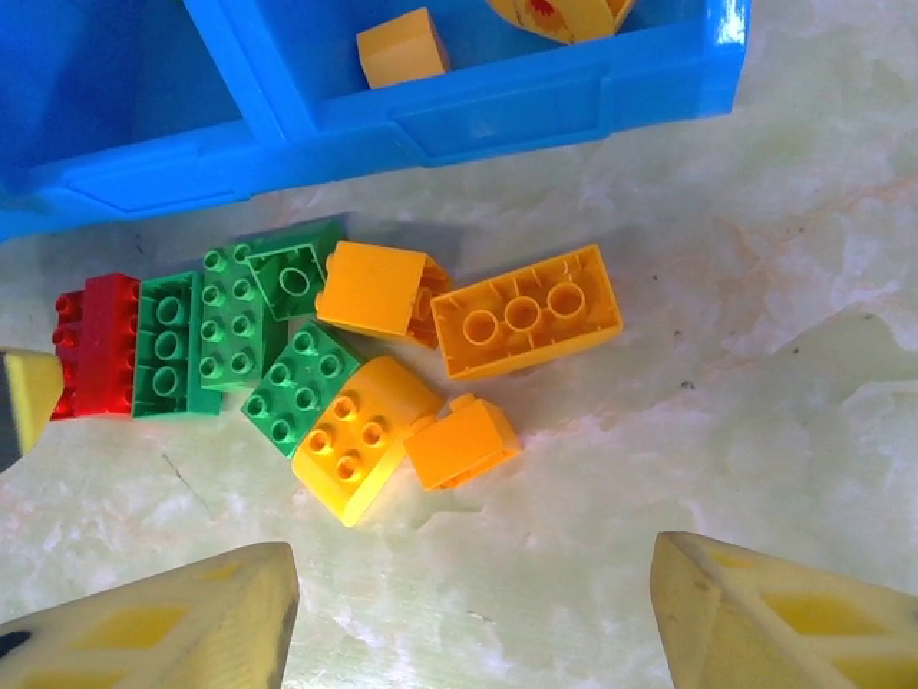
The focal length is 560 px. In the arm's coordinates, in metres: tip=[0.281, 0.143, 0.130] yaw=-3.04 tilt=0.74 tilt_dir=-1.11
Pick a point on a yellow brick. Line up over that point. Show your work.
Yellow brick: pixel (403, 49)
Spot straight below the gripper: (574, 519)
Error right in the picture ≈ -0.049 m
Error up in the picture ≈ 0.183 m
Picture right, in the arm's axes = (cos(yaw), sin(yaw)) = (cos(-3.04), sin(-3.04)) = (-0.995, -0.101)
Picture up, in the arm's axes = (-sin(yaw), cos(yaw)) = (0.101, -0.995)
Move = error right · picture right + error up · picture up = -0.049 · (-0.995, -0.101) + 0.183 · (0.101, -0.995) = (0.067, -0.177) m
Target = tip + move = (0.281, 0.143) + (0.067, -0.177) = (0.348, -0.034) m
Length of the move = √(0.067² + (-0.177)²) = 0.189 m
Lined up already (within 0.02 m)? 0.189 ≥ 0.02, so no
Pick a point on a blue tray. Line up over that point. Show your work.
Blue tray: pixel (145, 108)
Spot straight below the gripper: (574, 519)
Error right in the picture ≈ -0.216 m
Error up in the picture ≈ 0.219 m
Picture right, in the arm's axes = (cos(yaw), sin(yaw)) = (cos(-3.04), sin(-3.04)) = (-0.995, -0.101)
Picture up, in the arm's axes = (-sin(yaw), cos(yaw)) = (0.101, -0.995)
Move = error right · picture right + error up · picture up = -0.216 · (-0.995, -0.101) + 0.219 · (0.101, -0.995) = (0.237, -0.196) m
Target = tip + move = (0.281, 0.143) + (0.237, -0.196) = (0.518, -0.053) m
Length of the move = √(0.237² + (-0.196)²) = 0.308 m
Lined up already (within 0.02 m)? 0.308 ≥ 0.02, so no
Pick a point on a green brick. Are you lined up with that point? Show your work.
Green brick: pixel (167, 379)
Spot straight below the gripper: (574, 519)
Error right in the picture ≈ -0.171 m
Error up in the picture ≈ 0.062 m
Picture right, in the arm's axes = (cos(yaw), sin(yaw)) = (cos(-3.04), sin(-3.04)) = (-0.995, -0.101)
Picture up, in the arm's axes = (-sin(yaw), cos(yaw)) = (0.101, -0.995)
Move = error right · picture right + error up · picture up = -0.171 · (-0.995, -0.101) + 0.062 · (0.101, -0.995) = (0.176, -0.044) m
Target = tip + move = (0.281, 0.143) + (0.176, -0.044) = (0.457, 0.099) m
Length of the move = √(0.176² + (-0.044)²) = 0.181 m
Lined up (within 0.02 m)? 0.181 ≥ 0.02, so no
